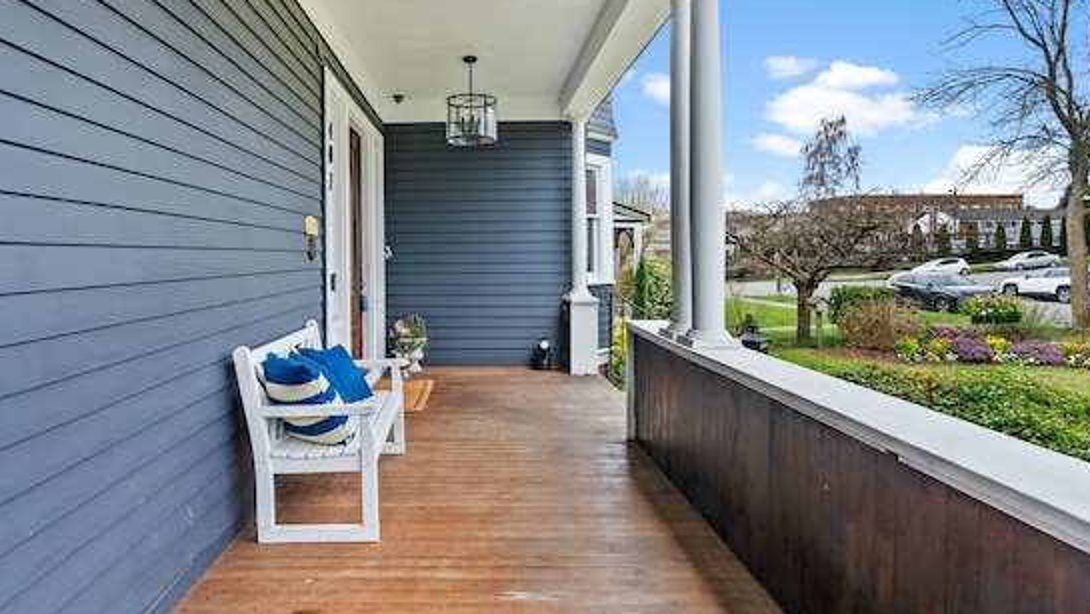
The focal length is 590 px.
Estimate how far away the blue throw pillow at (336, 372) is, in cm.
292.4
